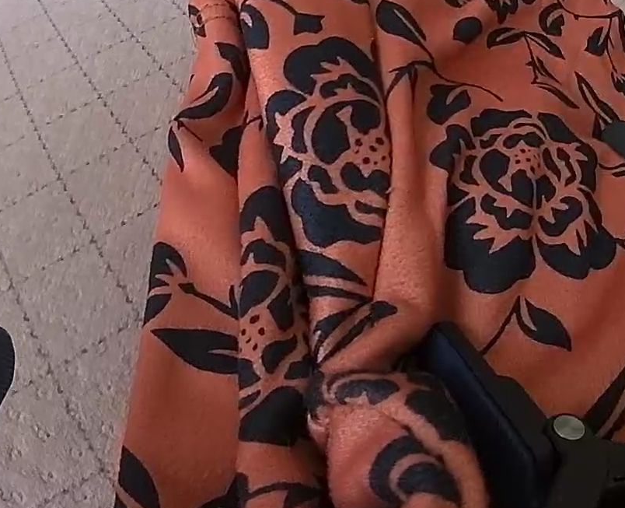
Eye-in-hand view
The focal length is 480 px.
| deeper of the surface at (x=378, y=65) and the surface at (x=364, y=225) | surface at (x=378, y=65) |
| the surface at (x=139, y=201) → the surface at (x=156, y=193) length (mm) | 7 |
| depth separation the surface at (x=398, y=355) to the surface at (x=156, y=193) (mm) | 65 |
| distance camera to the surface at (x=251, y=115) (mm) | 137 |
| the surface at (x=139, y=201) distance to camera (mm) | 157 |
